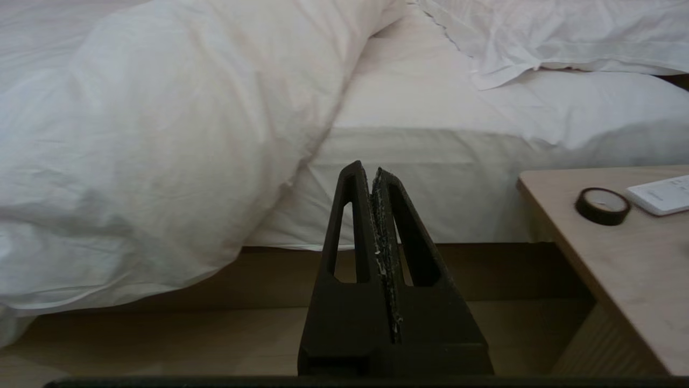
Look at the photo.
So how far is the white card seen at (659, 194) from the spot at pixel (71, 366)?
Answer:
Roughly 118.2 cm
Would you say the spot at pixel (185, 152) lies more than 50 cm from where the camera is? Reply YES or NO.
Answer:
NO
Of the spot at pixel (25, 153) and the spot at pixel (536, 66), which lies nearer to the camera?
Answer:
The spot at pixel (25, 153)
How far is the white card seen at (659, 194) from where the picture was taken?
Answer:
Roughly 44.5 cm
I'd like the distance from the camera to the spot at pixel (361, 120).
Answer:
Roughly 53.2 cm
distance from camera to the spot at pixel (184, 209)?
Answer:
Roughly 41.4 cm
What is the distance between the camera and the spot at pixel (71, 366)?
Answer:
Roughly 81.5 cm
